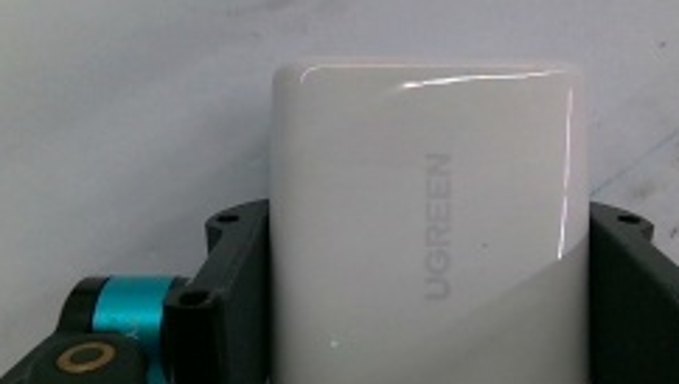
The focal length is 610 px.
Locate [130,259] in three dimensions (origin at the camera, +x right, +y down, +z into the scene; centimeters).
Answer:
(-3.7, 1.2, 10.8)

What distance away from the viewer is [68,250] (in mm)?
108

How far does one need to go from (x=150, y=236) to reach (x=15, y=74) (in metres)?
0.038

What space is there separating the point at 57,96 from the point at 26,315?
3.9 centimetres

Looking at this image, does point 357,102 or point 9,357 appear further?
point 9,357

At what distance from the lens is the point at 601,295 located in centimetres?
7.7

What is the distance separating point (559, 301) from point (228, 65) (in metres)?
0.072

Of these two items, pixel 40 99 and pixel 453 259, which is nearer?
pixel 453 259

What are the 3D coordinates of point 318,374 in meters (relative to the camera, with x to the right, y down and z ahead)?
(-0.003, 0.023, 0.076)

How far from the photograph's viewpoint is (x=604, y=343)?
76 millimetres

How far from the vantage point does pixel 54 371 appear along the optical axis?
0.211 ft

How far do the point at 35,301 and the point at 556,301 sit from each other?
0.087 meters

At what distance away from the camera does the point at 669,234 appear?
0.365ft

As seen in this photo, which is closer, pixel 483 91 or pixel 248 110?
pixel 483 91

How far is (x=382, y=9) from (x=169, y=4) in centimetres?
3.9

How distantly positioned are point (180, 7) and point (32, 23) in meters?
0.027

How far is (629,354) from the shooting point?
71 millimetres

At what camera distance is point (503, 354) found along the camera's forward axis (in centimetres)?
7.5

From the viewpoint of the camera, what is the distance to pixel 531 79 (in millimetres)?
79

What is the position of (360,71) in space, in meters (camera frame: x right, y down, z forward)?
(0.003, -0.015, 0.080)

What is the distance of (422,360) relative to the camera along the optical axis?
7.5 cm
